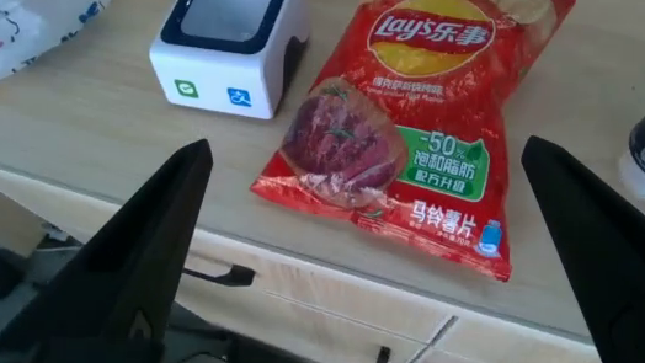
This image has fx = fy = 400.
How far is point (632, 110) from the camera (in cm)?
30.7
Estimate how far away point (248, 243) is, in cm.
28.4
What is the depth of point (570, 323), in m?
0.241
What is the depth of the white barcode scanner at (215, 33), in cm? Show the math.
Physical size ≈ 11.0 cm
Edges: (164, 25), (303, 47)
Size in the image = √((303 − 164)² + (47 − 25)²) = 141 px
Distance = focal length × physical size / size in the image = 400 × 11.0 / 141 = 31.2 cm
